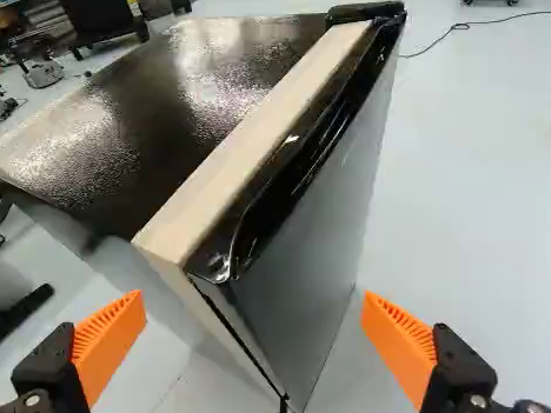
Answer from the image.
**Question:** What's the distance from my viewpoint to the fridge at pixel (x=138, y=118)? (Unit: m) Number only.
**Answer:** 0.335

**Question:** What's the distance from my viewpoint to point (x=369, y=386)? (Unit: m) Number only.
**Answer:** 0.764

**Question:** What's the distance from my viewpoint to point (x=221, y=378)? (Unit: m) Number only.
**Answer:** 0.812

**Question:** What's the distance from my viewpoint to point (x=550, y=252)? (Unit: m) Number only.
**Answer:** 0.988

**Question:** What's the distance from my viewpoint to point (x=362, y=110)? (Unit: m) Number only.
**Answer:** 0.319

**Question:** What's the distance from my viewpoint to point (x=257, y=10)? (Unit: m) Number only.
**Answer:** 3.529

